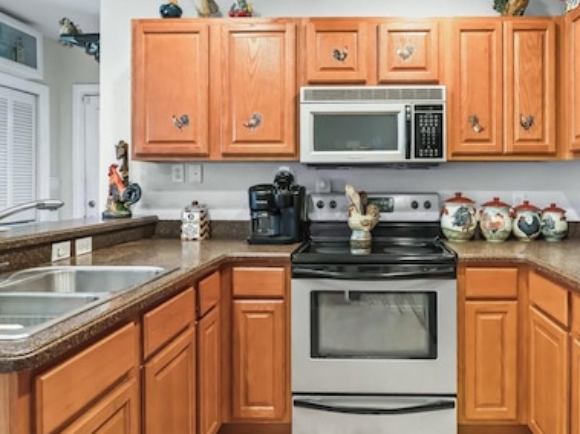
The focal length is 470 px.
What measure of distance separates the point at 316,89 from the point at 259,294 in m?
1.07

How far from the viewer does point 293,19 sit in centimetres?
247

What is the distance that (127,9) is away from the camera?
2.95 metres

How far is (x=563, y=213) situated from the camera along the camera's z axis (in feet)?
7.96

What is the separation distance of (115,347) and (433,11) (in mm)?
2401

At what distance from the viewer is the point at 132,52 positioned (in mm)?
2595

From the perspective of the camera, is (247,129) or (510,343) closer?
(510,343)

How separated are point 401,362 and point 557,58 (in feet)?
5.74

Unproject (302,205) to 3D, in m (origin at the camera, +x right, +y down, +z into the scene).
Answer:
(0.08, -0.07, 2.59)

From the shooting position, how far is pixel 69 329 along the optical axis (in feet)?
3.72

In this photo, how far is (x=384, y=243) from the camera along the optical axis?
99.4 inches

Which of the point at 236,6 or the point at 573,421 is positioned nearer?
the point at 573,421

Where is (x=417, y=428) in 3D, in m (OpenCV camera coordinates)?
(0.57, 0.93, 2.08)

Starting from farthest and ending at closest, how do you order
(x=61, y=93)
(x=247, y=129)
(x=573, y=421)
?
(x=61, y=93), (x=247, y=129), (x=573, y=421)

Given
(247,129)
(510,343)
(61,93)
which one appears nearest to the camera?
(510,343)

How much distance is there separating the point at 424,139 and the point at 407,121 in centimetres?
13

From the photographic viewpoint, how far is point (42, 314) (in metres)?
1.57

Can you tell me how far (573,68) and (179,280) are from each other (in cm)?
208

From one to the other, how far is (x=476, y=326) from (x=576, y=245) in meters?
0.76

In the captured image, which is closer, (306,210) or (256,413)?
(256,413)

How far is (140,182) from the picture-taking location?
3013 mm

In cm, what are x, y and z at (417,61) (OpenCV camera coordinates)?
(68, -83, 237)

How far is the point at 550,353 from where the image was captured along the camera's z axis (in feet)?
5.79
